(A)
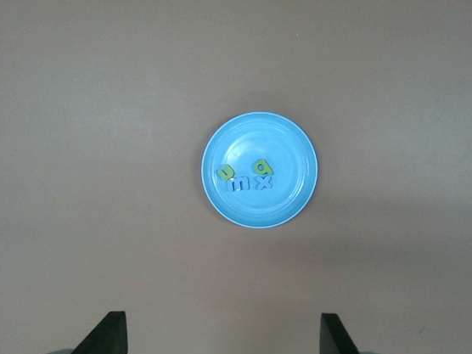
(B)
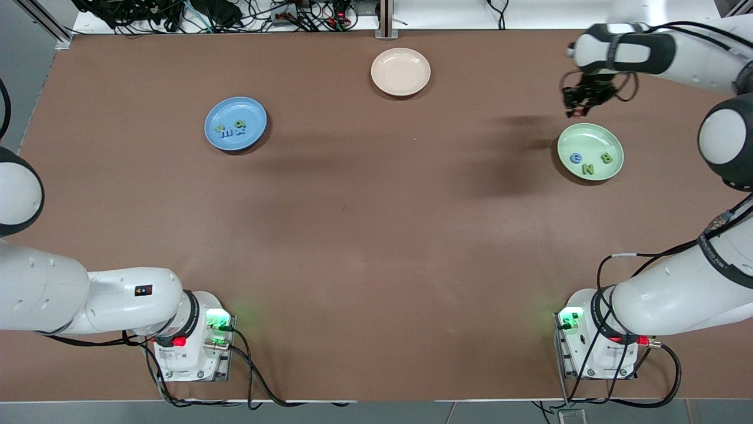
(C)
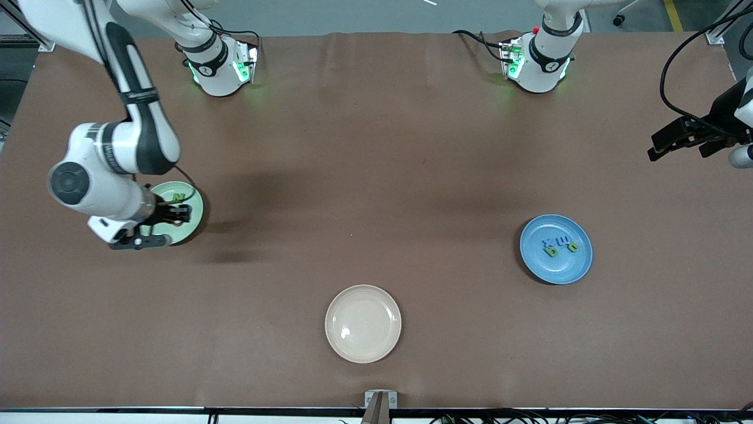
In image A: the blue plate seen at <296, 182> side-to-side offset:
10 centimetres right.
